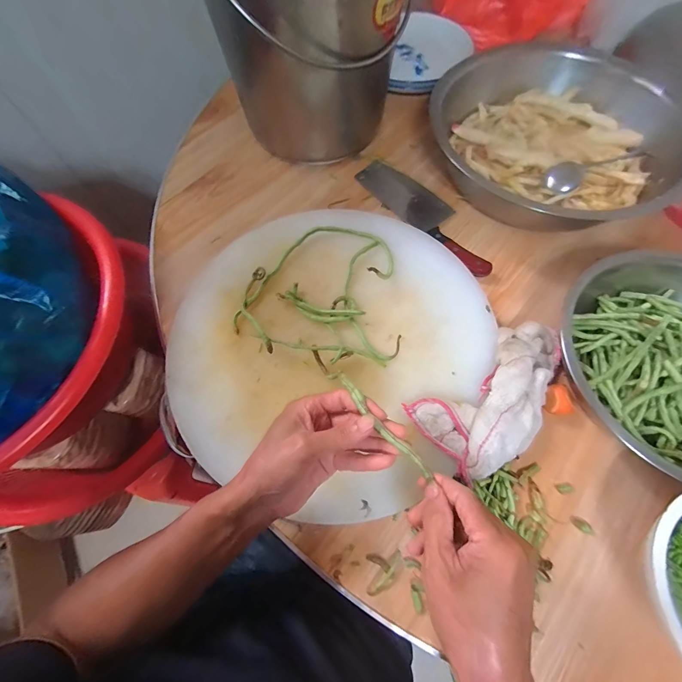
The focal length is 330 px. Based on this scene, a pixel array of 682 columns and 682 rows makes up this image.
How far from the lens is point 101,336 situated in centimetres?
34.7

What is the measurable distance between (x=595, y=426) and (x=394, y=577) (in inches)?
11.83

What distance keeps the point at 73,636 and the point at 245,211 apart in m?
0.548

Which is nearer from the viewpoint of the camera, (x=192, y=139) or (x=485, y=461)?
(x=485, y=461)

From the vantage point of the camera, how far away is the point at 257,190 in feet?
1.868

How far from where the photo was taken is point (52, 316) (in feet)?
1.042

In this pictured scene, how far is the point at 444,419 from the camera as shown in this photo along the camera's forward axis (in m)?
0.375

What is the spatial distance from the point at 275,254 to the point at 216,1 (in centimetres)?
31.2

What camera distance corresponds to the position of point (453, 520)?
0.256 metres

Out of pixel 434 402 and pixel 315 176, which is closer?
pixel 434 402

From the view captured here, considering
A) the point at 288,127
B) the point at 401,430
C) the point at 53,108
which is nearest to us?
the point at 401,430

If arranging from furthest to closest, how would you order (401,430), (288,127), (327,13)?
(288,127) → (327,13) → (401,430)

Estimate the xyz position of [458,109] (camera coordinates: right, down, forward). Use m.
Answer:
(0.198, -0.388, 0.551)

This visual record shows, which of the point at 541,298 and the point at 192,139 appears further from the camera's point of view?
the point at 192,139

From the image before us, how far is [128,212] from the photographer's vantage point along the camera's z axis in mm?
930

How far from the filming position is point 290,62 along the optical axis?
1.548 ft

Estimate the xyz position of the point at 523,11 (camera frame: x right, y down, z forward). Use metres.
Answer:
(0.351, -0.634, 0.633)

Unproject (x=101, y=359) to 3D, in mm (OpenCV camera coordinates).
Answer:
(-252, 19, 346)

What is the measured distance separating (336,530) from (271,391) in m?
0.175

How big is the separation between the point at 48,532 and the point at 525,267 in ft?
3.877

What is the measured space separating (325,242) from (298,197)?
0.480 feet

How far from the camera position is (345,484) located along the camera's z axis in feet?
1.204

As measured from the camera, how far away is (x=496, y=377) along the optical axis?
15.14 inches
